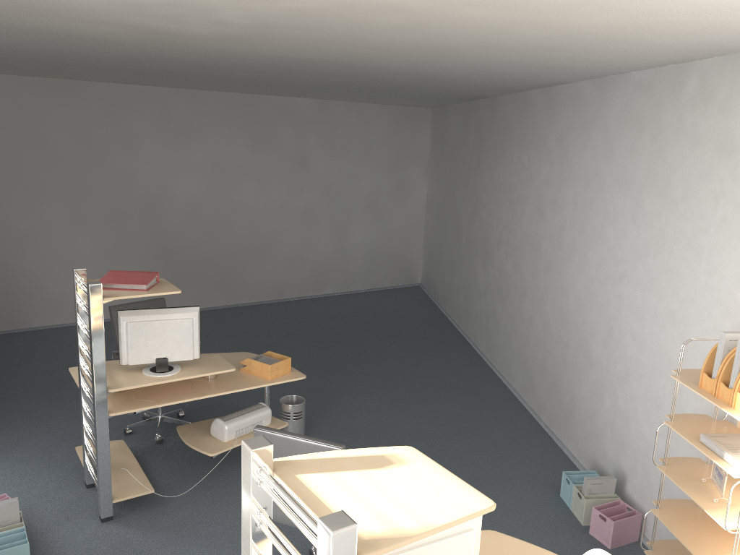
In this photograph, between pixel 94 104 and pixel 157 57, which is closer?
pixel 157 57

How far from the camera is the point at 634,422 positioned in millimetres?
4310

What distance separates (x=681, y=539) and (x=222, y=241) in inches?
280

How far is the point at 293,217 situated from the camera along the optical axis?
955 centimetres

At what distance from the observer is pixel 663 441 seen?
3971mm

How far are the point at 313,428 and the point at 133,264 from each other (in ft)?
13.5

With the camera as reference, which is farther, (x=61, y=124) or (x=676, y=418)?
(x=61, y=124)

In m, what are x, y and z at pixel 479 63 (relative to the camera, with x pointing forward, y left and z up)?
(4.31, -0.74, 1.44)

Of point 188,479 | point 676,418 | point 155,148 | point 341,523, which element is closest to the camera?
point 341,523

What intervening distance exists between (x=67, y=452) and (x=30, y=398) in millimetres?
1241

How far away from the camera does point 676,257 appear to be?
3.87 metres

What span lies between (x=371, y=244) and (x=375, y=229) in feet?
0.83

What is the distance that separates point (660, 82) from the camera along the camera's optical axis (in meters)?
4.07

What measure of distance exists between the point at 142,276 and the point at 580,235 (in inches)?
131

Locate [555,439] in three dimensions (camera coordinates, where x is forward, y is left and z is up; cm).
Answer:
(550, -159, -139)

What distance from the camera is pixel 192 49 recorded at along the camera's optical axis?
4205mm

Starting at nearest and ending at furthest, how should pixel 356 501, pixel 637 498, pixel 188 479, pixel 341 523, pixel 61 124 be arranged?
pixel 341 523, pixel 356 501, pixel 637 498, pixel 188 479, pixel 61 124

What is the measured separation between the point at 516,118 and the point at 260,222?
416 centimetres

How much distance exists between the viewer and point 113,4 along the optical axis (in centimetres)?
278

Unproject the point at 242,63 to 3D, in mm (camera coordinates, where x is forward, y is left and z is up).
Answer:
(4911, 977, 1642)

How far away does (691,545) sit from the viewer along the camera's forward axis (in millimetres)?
3076

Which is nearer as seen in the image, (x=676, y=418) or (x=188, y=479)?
(x=676, y=418)

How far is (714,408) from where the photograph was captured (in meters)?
3.51
